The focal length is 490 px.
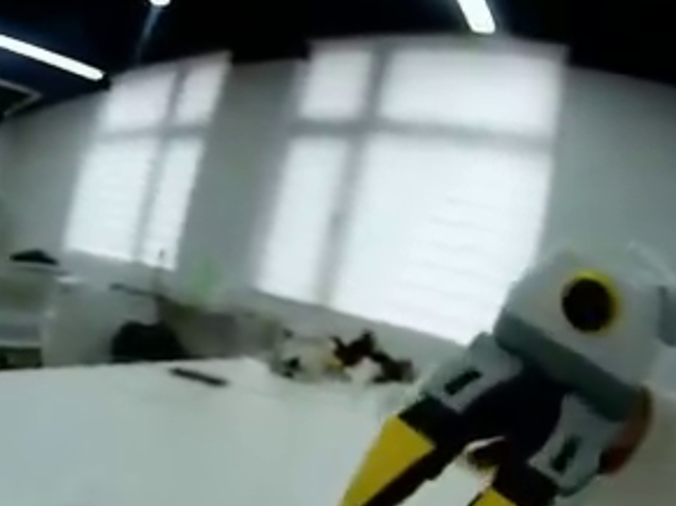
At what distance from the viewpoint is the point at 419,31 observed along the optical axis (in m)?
2.683

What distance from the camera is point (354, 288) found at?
2605 mm

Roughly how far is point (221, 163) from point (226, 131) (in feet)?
0.773

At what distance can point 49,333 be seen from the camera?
2551 mm

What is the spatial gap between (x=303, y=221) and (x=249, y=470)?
2.115m

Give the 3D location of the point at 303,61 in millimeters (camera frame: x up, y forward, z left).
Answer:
(1256, 3014, 223)

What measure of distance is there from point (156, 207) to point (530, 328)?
3.476 m

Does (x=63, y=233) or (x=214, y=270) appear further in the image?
(x=63, y=233)

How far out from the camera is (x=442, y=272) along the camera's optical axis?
7.893 ft

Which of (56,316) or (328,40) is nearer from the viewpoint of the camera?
(56,316)

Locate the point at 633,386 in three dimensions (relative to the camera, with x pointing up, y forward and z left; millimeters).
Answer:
(-53, 185, -132)

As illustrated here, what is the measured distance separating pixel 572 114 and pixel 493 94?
1.401 ft

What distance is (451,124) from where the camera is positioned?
251.1 centimetres

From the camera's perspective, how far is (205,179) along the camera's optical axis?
319.9cm

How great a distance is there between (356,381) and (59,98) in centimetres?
449.3

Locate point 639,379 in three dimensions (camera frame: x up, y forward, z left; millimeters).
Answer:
(-50, 186, -136)

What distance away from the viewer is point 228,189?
3093 millimetres

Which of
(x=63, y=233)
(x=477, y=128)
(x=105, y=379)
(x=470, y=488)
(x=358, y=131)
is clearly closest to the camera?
(x=470, y=488)

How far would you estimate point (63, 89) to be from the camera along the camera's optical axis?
14.213 ft

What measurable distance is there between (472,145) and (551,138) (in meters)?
0.408

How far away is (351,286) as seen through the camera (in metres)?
2.612

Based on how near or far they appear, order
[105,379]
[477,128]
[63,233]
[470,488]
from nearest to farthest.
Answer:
[470,488]
[105,379]
[477,128]
[63,233]

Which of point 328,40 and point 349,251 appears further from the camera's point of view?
point 328,40
